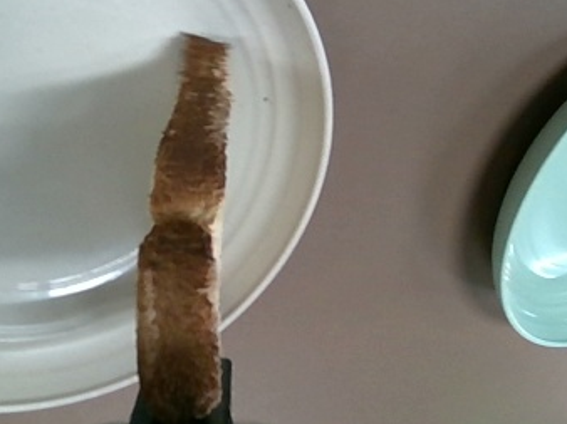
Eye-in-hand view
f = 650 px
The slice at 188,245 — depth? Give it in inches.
5.5 inches

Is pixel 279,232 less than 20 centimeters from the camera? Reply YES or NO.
NO

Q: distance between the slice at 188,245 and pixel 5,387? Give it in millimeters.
149 millimeters

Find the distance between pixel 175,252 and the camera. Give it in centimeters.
13.9 centimeters

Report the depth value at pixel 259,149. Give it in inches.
10.0 inches

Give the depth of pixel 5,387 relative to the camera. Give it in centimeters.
24.7 centimeters

